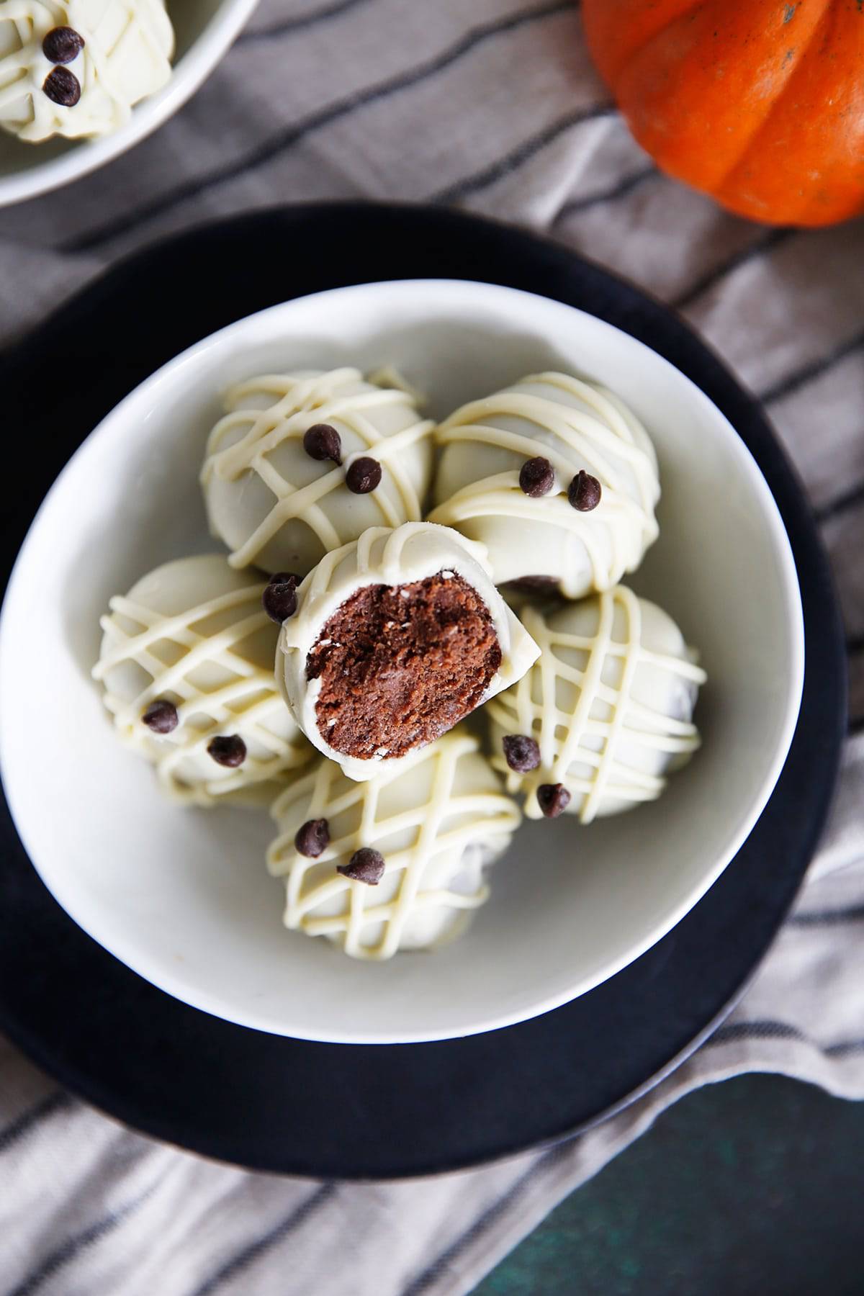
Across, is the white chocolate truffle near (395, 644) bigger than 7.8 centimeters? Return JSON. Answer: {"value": false}
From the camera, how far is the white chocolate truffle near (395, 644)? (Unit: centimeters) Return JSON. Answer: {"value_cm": 22.4}
